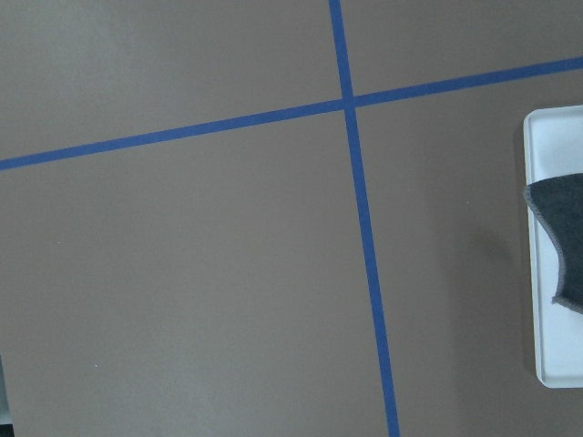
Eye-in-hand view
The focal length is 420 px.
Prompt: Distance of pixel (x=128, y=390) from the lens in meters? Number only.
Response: 0.435

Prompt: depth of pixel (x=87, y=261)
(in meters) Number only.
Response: 0.433

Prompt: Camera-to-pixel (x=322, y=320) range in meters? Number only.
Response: 0.403

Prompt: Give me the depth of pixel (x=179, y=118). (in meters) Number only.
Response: 0.412

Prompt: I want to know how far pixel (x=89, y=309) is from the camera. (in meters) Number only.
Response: 0.435

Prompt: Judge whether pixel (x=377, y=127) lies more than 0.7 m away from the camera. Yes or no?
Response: No

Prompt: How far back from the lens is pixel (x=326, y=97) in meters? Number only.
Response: 0.392

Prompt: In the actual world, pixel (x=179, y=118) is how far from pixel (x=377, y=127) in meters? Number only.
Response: 0.189

